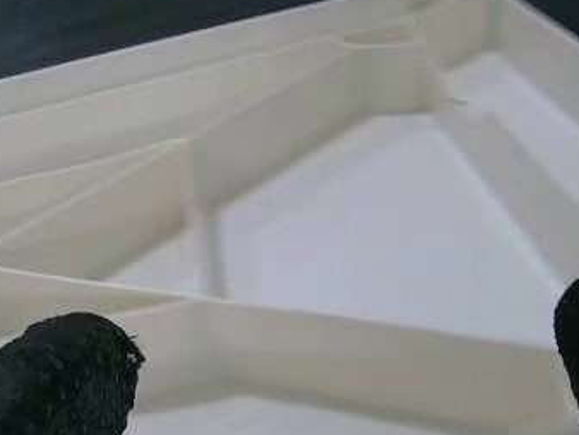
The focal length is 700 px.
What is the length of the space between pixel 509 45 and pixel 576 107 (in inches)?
2.44

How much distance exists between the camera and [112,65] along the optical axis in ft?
0.986

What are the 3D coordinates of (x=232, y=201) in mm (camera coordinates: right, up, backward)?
(-20, 6, -255)

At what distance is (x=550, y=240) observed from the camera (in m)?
0.209

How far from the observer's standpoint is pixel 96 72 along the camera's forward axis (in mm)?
300

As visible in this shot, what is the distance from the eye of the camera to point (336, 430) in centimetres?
16.3

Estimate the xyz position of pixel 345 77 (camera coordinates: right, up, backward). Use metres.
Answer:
(0.023, 0.057, -0.292)

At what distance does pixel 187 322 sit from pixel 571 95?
0.605 ft

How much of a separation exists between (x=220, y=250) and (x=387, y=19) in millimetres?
153

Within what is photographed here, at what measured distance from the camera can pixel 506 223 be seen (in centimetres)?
22.5

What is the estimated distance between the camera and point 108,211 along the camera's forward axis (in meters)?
0.239

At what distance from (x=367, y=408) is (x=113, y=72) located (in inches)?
7.69

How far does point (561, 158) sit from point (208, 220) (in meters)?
0.128

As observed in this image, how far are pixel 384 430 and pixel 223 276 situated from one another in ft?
0.262

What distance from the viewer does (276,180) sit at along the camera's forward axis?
0.864ft

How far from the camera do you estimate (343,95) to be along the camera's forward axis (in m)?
0.292

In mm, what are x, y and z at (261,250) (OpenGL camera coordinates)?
(-9, -11, -229)

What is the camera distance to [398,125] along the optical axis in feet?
0.940
